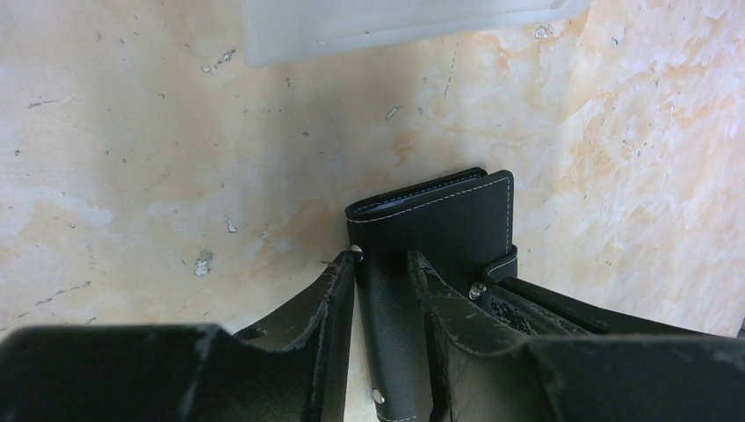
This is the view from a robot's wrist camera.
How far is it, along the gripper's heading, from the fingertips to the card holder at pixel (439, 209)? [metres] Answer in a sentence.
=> Counting only the direction the gripper points, the card holder at pixel (439, 209) is ahead of the jaw tips by 0.017m.
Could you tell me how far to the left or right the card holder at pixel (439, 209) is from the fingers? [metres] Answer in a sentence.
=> The lateral move that lines the hand up with the card holder at pixel (439, 209) is 0.024m to the right.
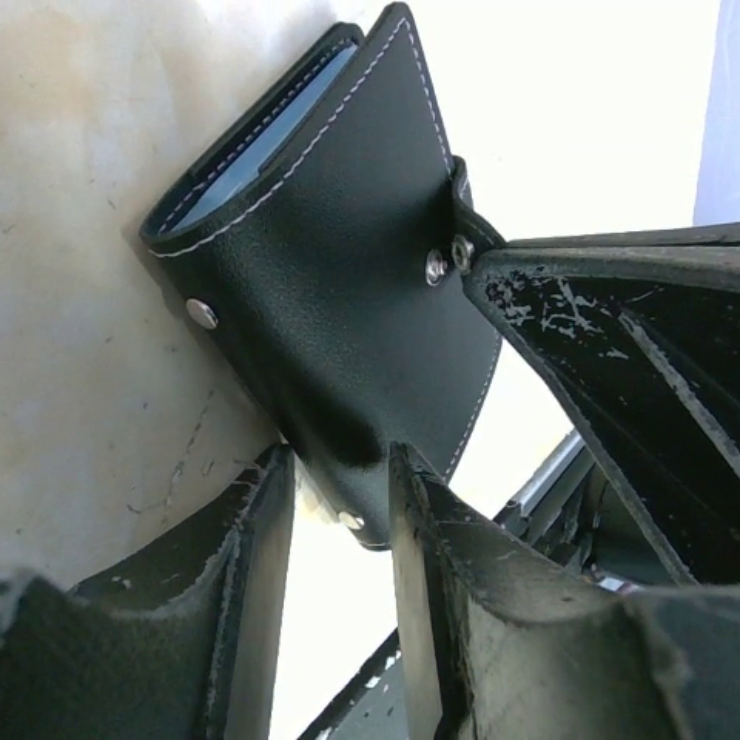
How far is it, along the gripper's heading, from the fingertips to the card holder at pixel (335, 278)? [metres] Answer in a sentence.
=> Counting only the direction the gripper points, the card holder at pixel (335, 278) is ahead of the jaw tips by 0.017m.
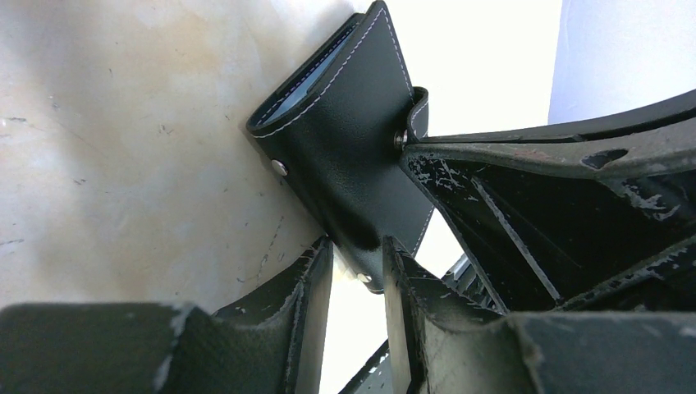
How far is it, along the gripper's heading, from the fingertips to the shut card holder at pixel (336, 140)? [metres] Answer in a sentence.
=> Counting only the direction the gripper points, the shut card holder at pixel (336, 140) is ahead of the jaw tips by 0.014m.
